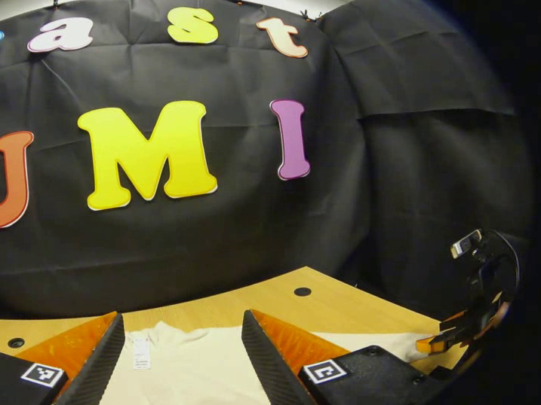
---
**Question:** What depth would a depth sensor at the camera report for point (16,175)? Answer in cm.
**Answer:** That's 34.0 centimeters.

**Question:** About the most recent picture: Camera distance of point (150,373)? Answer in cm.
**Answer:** Depth: 29.8 centimeters.

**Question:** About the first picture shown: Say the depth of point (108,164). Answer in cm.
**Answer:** Roughly 48.5 centimeters.

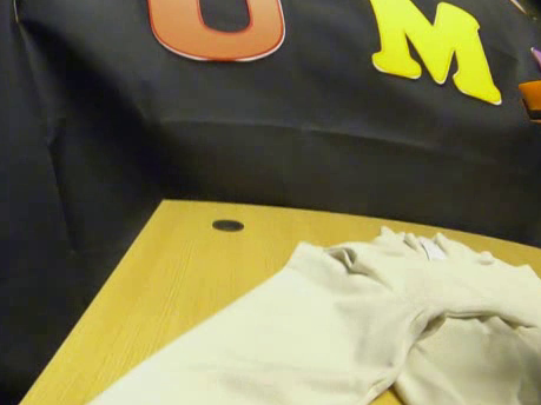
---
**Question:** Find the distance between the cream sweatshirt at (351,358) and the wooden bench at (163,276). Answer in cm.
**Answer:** Around 24.3 centimeters.

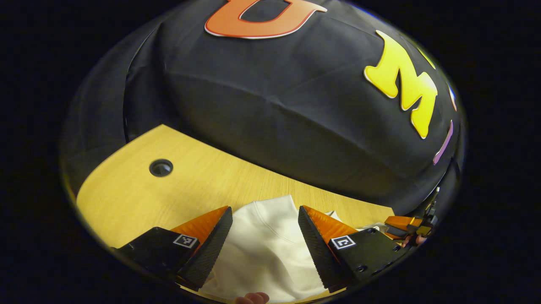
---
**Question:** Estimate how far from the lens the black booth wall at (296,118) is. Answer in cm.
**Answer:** Around 27.2 centimeters.

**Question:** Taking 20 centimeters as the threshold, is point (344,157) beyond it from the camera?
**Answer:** yep

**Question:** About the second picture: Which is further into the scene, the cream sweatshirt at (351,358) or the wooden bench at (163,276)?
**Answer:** Looks like the wooden bench.

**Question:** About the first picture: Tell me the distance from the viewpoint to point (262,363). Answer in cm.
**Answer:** I'd estimate 9.7 centimeters.

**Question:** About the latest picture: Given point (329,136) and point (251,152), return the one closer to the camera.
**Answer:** That's point (329,136).

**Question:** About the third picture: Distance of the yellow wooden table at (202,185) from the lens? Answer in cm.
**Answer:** I'd say 28.1 centimeters.

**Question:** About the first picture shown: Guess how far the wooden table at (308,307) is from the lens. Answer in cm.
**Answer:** Roughly 59.9 centimeters.

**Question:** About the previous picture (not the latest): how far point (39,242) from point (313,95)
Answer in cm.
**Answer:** About 64.5 centimeters, straight-line.

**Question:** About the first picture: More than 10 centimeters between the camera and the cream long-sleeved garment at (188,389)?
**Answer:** yep

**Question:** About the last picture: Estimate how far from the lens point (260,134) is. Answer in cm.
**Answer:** Roughly 31.8 centimeters from the viewpoint.

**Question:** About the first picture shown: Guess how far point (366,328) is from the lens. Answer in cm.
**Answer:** That's 47.8 centimeters.

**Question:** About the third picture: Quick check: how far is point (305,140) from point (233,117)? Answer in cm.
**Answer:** 18.1 centimeters or so.

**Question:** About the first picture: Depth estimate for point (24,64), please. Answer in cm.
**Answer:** 29.5 centimeters or so.

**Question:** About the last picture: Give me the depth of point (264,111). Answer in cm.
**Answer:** Roughly 27.8 centimeters.

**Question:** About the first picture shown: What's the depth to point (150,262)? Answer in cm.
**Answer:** The depth is 56.4 centimeters.

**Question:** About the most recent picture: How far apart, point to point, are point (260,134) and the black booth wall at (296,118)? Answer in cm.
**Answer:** Best guess: 9.5 centimeters.

